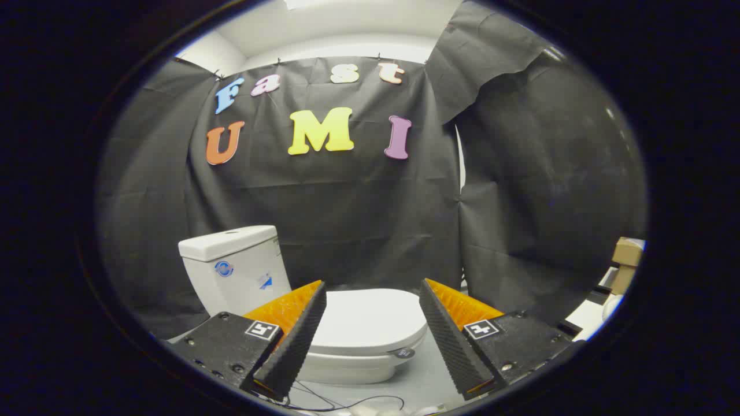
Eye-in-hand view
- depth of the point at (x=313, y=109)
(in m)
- 0.936 m
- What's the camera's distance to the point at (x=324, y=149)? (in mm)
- 986 mm
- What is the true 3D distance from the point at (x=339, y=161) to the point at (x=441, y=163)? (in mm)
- 598 mm
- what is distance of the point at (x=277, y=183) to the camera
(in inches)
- 38.1 in
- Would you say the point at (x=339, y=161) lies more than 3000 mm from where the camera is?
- no
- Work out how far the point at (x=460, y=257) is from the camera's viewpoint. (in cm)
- 107.5 cm
